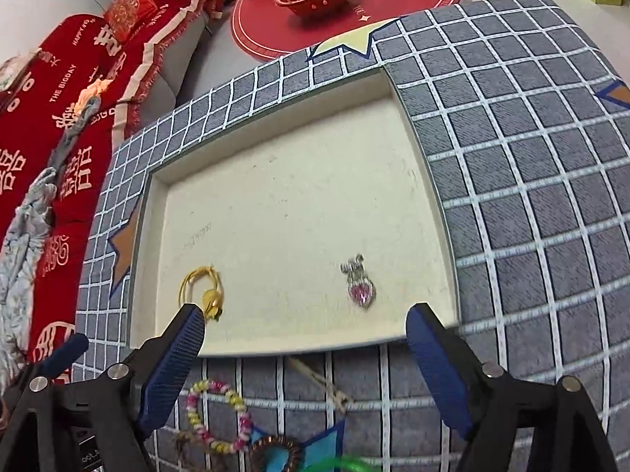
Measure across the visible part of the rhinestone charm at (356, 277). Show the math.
Actual span ≈ 3.6 cm
Edges: (349, 259), (368, 306)
Span in pixels = √((368 - 349)² + (306 - 259)²) = 51 px
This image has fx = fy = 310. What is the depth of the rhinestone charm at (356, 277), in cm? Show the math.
Distance = focal length × actual span / span in pixels = 310 × 3.6 / 51 = 21.9 cm
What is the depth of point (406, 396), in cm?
16.7
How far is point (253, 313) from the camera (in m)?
0.237
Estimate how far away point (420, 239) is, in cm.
20.1
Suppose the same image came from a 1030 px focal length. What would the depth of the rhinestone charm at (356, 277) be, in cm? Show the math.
Distance = focal length × actual span / span in pixels = 1030 × 3.6 / 51 = 72.7 cm
